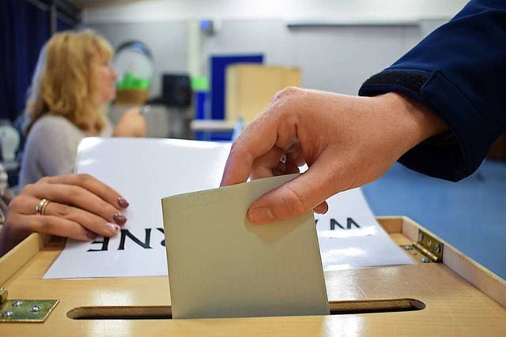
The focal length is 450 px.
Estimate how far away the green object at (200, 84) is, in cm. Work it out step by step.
Edges: (190, 83), (209, 83)
Physical size ≈ 24.3 cm
Size in pixels = 209 − 190 = 19 px
Depth = focal length × physical size / size in pixels = 450 × 24.3 / 19 = 575.5 cm
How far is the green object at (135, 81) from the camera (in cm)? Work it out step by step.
Edges: (117, 81), (149, 81)
Physical size ≈ 38.4 cm
Size in pixels = 149 − 117 = 32 px
Depth = focal length × physical size / size in pixels = 450 × 38.4 / 32 = 540.0 cm
